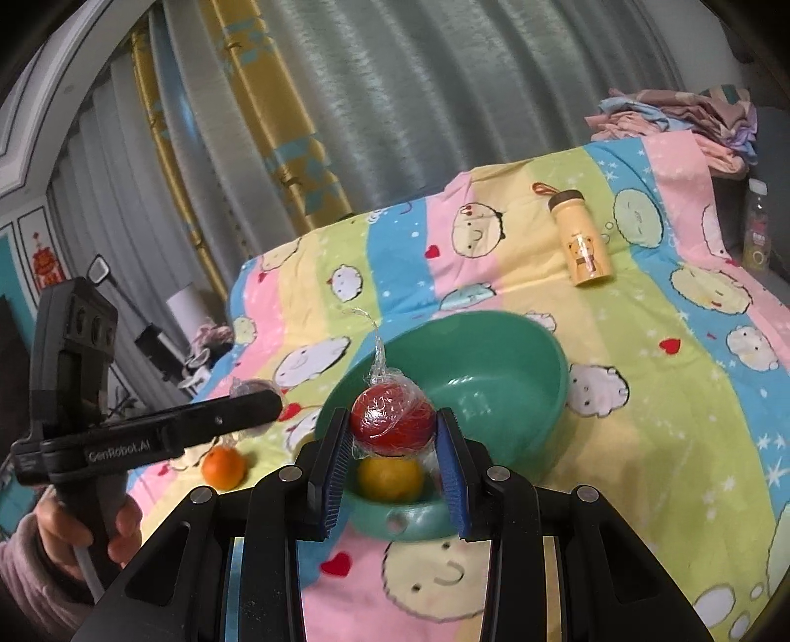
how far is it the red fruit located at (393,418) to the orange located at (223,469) 31.8 centimeters
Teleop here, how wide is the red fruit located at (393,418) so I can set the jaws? 3.3 centimeters
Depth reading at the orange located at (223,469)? 31.0 centimeters
